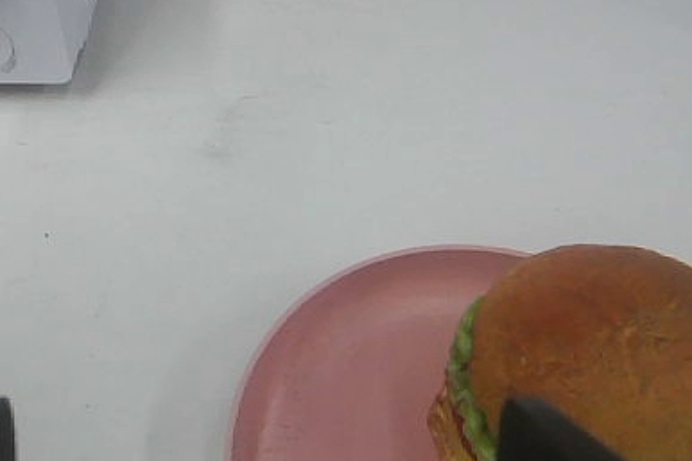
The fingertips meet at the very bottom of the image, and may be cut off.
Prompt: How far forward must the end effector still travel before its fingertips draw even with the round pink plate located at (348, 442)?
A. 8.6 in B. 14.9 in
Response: A.

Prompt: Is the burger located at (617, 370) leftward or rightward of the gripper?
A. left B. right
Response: B.

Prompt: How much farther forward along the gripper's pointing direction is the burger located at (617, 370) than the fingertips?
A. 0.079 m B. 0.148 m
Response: B.

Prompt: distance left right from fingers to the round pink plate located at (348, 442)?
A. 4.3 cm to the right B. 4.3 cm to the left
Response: A.

